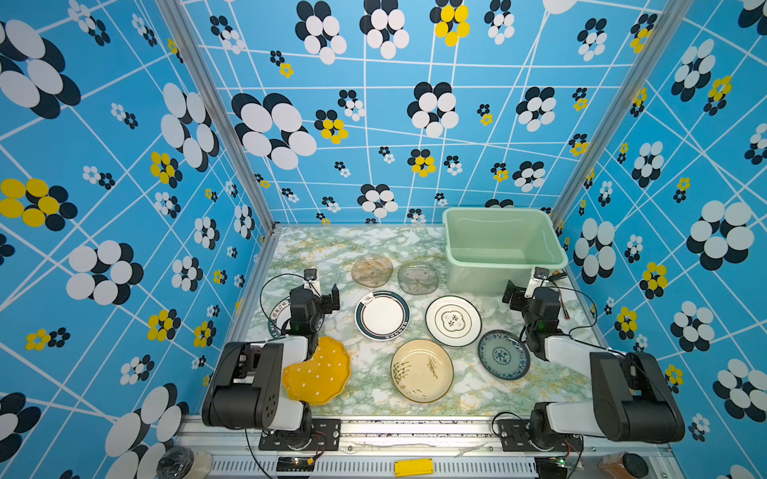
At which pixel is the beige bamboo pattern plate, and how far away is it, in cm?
(422, 370), 85.5 cm
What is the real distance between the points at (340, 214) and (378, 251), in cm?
23.9
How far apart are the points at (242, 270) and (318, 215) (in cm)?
36.2
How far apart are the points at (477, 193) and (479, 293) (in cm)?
39.6
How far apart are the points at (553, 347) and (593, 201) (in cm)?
64.2
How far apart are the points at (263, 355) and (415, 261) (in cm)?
71.5
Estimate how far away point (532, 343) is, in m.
0.691
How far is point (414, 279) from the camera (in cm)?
105.6
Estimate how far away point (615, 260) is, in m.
0.915
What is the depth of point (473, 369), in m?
0.861
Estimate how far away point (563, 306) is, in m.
0.976
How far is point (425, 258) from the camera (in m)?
1.123
